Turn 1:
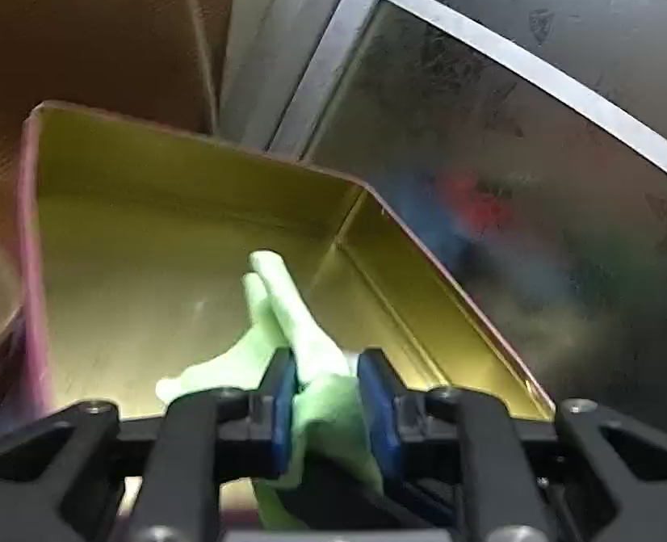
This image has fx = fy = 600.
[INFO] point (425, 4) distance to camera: 55.8 cm
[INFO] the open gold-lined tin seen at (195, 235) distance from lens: 47.3 cm
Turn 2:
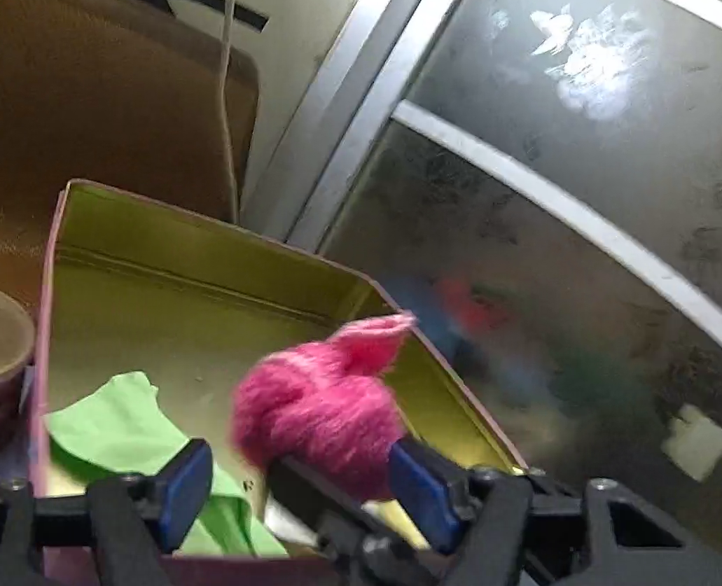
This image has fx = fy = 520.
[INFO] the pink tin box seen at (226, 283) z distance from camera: 45.8 cm
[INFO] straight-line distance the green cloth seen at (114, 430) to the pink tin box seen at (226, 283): 22.6 cm
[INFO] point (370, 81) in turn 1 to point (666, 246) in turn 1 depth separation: 15.3 cm
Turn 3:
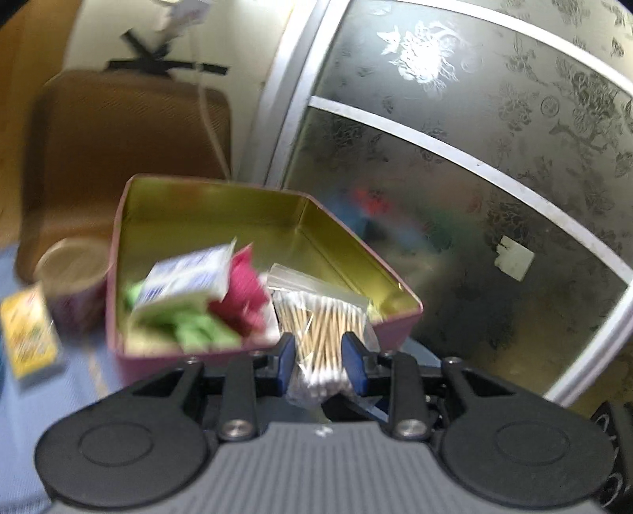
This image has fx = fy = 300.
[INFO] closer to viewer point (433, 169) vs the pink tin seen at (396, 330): The pink tin seen at (396, 330)
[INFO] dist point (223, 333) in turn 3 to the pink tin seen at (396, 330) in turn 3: 17.0 cm
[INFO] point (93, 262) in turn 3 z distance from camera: 21.1 cm
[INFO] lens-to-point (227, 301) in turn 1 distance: 42.8 cm
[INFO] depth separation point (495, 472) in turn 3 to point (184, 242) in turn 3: 33.5 cm
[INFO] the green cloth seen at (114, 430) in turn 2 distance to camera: 24.7 cm
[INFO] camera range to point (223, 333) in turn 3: 25.3 cm
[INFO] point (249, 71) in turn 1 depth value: 63.5 cm
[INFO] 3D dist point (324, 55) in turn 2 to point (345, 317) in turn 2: 31.7 cm
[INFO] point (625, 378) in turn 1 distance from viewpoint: 49.4 cm
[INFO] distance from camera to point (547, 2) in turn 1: 48.6 cm
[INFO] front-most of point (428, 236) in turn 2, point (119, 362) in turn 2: Point (119, 362) in turn 2
